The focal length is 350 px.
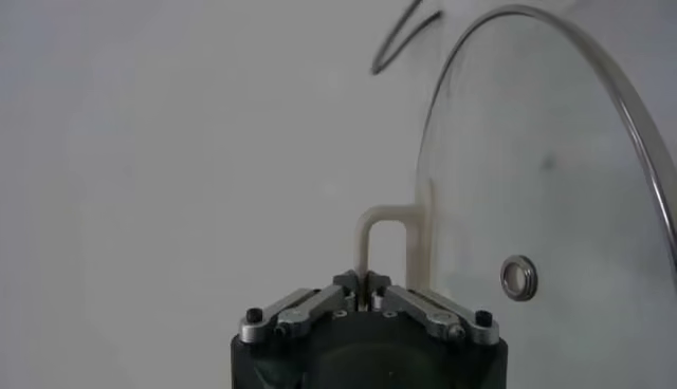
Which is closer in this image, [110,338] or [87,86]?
[87,86]

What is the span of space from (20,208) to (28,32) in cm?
24.7

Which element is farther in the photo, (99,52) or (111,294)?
(111,294)

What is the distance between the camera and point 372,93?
0.50m

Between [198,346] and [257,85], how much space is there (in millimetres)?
408

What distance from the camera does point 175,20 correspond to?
18.67 inches

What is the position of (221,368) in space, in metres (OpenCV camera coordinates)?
(-0.188, 0.272, 0.546)

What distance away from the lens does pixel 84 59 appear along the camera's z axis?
47.7 cm

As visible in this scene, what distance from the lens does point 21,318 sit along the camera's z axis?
1.729ft

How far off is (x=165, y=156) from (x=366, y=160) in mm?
290

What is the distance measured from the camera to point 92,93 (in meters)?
0.48

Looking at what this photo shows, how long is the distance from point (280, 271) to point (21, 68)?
0.46 meters

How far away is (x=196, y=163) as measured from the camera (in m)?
0.50

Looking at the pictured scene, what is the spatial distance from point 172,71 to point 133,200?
0.20 meters

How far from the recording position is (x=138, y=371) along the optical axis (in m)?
0.55

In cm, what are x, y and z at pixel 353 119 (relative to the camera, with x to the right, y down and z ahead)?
(1.9, -10.9, 50.1)

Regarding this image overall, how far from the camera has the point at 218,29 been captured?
478 millimetres

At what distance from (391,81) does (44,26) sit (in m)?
0.48

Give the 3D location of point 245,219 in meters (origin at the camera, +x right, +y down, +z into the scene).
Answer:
(-0.140, 0.034, 0.515)

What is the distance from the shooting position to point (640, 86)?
0.19 m

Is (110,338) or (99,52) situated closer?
(99,52)
